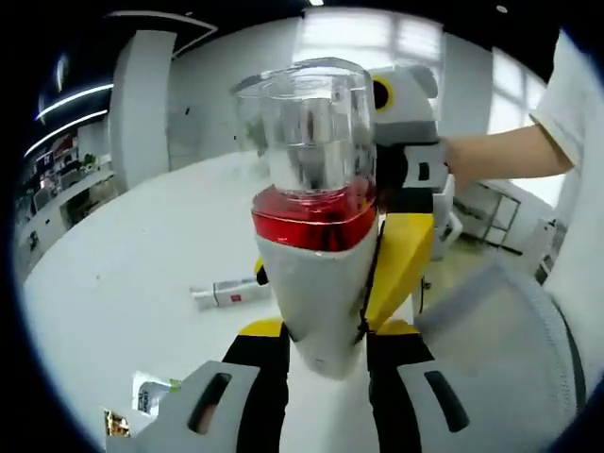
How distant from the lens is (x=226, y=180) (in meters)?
0.73

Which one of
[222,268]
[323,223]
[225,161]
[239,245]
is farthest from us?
[225,161]

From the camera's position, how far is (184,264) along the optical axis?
1.004 feet

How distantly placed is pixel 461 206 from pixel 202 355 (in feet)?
7.82

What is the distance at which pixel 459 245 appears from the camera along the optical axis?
180.0cm

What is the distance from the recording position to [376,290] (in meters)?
0.06

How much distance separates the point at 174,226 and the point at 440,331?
0.59m

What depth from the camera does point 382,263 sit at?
6.7cm

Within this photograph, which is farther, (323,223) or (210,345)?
(210,345)

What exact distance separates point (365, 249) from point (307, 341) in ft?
0.18

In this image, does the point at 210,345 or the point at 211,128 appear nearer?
the point at 210,345

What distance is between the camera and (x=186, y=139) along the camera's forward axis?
2.24m

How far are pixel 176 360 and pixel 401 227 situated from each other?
0.28 m

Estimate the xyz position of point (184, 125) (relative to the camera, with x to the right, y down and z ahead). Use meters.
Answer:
(-2.043, -1.602, 2.128)

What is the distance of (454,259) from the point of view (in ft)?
5.18

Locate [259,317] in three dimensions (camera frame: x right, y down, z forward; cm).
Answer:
(-8.5, 11.6, 24.6)

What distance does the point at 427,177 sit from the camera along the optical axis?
97 millimetres

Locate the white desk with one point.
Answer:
(124,274)
